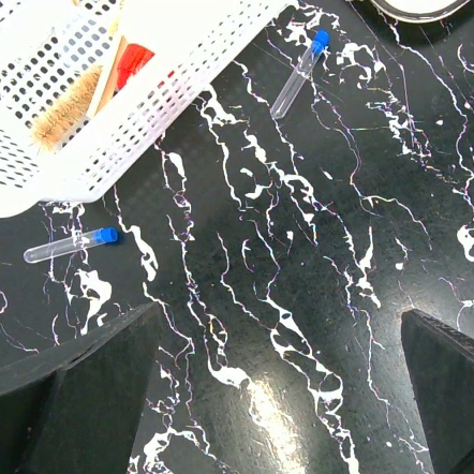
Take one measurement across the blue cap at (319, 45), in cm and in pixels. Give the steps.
Actual size ≈ 2.2 cm
Opposite edges: (315, 54), (326, 31)
Size in pixels = √((326 − 315)² + (54 − 31)²) = 25 px
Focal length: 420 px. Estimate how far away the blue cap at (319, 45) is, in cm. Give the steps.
Depth = focal length × actual size / size in pixels = 420 × 2.2 / 25 = 37.0 cm
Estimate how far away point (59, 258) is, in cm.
36.6
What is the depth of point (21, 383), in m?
0.07
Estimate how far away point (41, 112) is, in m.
0.39
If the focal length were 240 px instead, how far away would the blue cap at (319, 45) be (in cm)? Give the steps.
Depth = focal length × actual size / size in pixels = 240 × 2.2 / 25 = 21.1 cm
